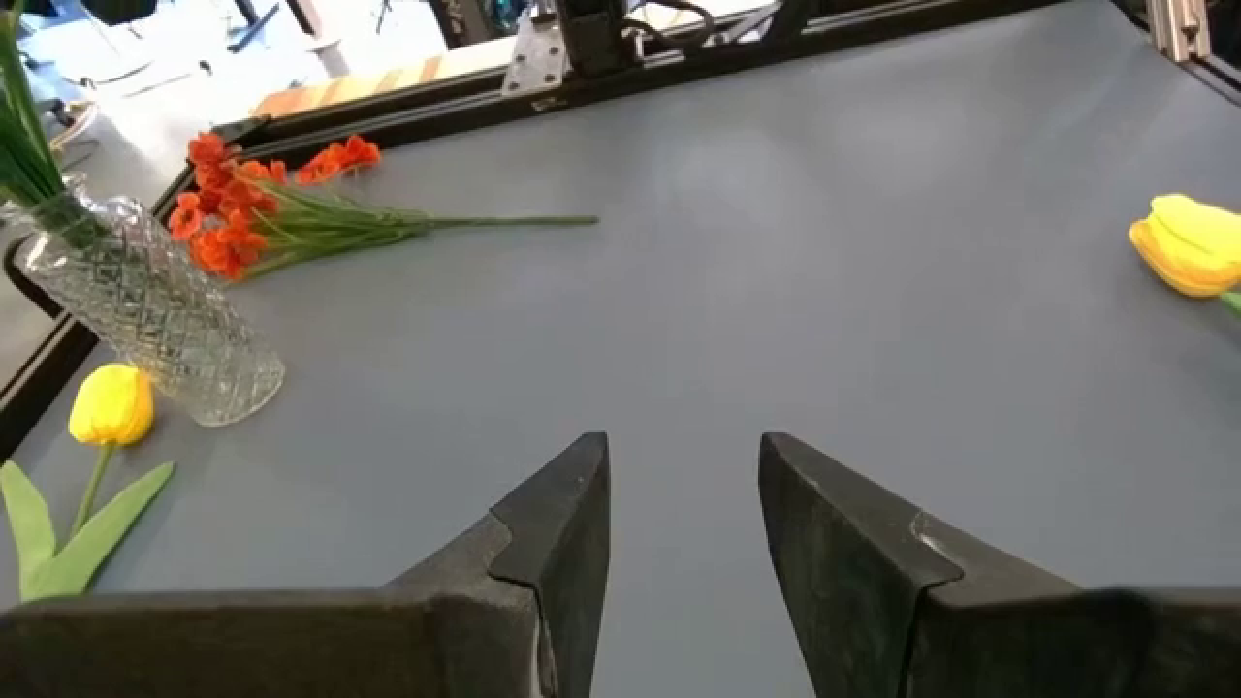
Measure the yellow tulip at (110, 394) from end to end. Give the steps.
True size ≈ 4.4 cm
Edge pixels: (110, 365), (110, 443)
Size in the image = 443 - 365 = 78 px
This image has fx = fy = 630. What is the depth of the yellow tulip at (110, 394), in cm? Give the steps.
Depth = focal length · true size / size in the image = 630 · 4.4 / 78 = 35.5 cm
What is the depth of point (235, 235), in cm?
42.2
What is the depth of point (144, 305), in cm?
28.8
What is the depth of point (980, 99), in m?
0.404
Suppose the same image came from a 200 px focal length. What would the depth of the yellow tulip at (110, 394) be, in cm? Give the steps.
Depth = focal length · true size / size in the image = 200 · 4.4 / 78 = 11.3 cm
